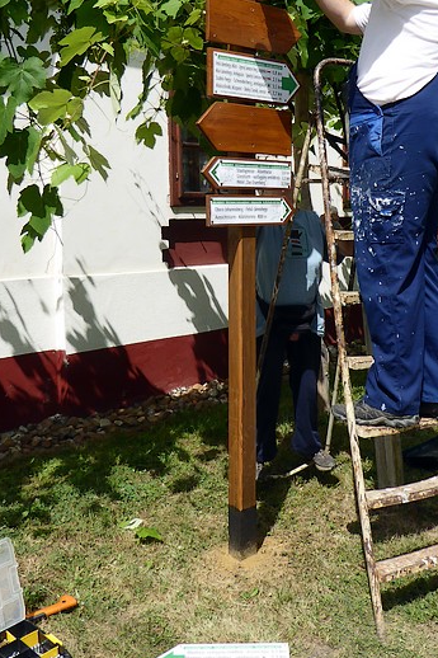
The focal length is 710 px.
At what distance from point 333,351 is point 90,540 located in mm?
4668

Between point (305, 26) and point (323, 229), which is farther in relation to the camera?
point (323, 229)

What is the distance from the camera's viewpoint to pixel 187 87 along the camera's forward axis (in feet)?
12.6

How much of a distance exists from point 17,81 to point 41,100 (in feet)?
0.69

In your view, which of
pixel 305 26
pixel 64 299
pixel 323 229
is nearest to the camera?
pixel 305 26

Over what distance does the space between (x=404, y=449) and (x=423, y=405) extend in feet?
6.28

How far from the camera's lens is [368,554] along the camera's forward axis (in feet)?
9.94

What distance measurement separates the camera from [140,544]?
3.92m

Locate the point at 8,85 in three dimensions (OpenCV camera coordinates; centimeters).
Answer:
(-94, -109, 314)

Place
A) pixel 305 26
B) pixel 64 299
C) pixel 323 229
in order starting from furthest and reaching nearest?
pixel 64 299, pixel 323 229, pixel 305 26

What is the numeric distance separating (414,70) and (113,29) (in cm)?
137

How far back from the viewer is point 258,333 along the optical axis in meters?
4.48

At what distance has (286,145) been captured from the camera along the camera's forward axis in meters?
3.49

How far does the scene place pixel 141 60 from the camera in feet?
20.9

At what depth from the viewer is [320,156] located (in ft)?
12.1

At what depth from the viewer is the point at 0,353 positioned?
18.6ft

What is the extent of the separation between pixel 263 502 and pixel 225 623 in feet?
3.81

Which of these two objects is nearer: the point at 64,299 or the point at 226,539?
the point at 226,539

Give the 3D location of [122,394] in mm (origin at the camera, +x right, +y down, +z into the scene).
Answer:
(-847, 567, 6402)

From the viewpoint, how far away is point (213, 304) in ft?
23.5

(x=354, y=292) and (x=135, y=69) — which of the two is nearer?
(x=354, y=292)

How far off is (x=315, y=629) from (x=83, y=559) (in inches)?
51.2

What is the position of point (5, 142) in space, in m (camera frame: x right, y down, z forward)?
(-0.94, -0.82, 3.12)
